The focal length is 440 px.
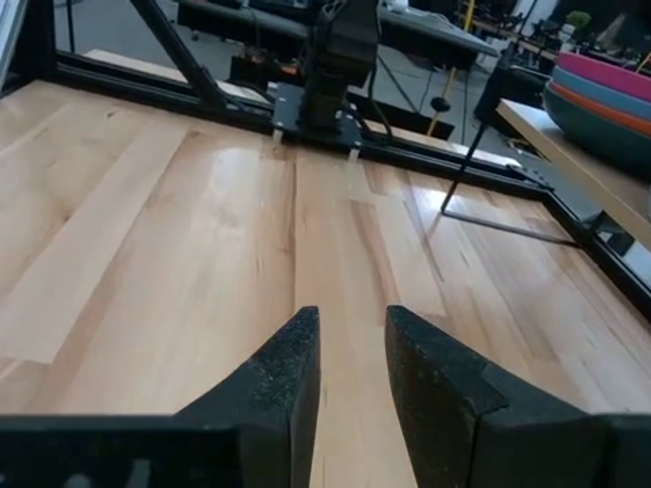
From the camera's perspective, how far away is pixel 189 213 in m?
0.388

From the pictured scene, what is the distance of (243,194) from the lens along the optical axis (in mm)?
443

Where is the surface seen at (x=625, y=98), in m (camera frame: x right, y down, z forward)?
(0.215, -0.104, 0.317)

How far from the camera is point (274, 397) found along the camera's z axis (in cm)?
6.2

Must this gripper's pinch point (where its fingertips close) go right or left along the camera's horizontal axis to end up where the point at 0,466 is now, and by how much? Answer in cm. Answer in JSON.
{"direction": "left", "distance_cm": 3.4}

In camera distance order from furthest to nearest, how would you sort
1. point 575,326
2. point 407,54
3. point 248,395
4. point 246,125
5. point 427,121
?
point 427,121 > point 407,54 > point 246,125 > point 575,326 > point 248,395

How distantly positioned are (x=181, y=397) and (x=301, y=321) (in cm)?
17.7

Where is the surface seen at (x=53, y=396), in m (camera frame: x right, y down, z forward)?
(-0.139, 0.078, 0.220)

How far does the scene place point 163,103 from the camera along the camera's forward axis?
0.553 m

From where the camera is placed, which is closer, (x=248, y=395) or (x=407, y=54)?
(x=248, y=395)

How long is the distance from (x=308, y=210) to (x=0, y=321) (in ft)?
0.910

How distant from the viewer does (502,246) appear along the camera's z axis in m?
0.513

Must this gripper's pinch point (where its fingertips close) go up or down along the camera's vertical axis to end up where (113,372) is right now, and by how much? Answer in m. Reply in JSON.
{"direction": "down", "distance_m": 0.052}

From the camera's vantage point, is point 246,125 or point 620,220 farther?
point 246,125

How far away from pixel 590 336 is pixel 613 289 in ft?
0.432

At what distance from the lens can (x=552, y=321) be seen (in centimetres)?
41.3

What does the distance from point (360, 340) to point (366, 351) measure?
0.034ft

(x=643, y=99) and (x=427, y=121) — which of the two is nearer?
(x=643, y=99)

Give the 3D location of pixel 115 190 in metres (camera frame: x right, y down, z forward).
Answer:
(-0.186, -0.048, 0.385)

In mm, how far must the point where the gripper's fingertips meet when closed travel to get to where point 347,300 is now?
244

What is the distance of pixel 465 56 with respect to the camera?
1.006 metres

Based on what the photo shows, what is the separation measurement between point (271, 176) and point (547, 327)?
315 millimetres

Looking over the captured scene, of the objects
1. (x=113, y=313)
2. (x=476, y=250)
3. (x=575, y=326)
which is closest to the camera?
(x=113, y=313)

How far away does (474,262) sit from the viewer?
464 mm

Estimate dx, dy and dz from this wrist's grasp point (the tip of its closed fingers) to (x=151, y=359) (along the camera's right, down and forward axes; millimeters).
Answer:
(-110, 49, 145)

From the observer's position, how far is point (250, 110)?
57.5cm

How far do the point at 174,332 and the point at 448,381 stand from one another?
0.785ft
